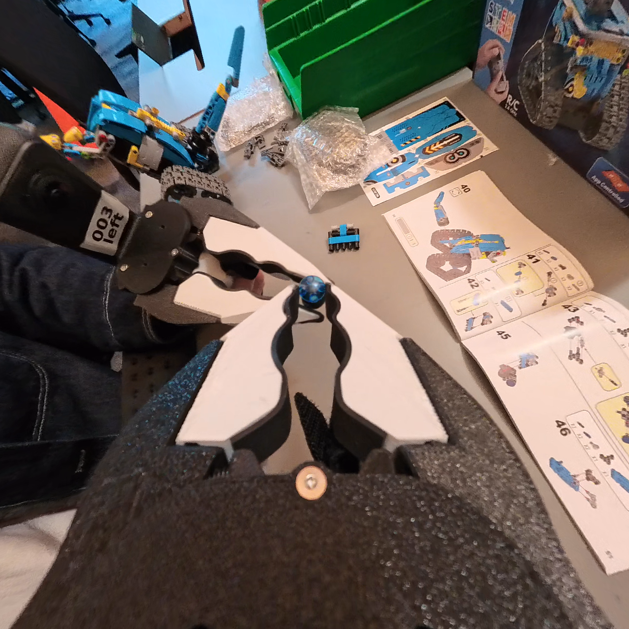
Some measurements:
[request] Distance between point (336,268) and point (153,235) please
In metres, please. Leave out the unit.
[reply] 0.202
[request] What's the distance from my viewpoint to point (153,235) (metres)? Leave out the unit.
[reply] 0.191
[request] What's the depth to point (540,461) (metres)? Leave out the unit.
[reply] 0.215
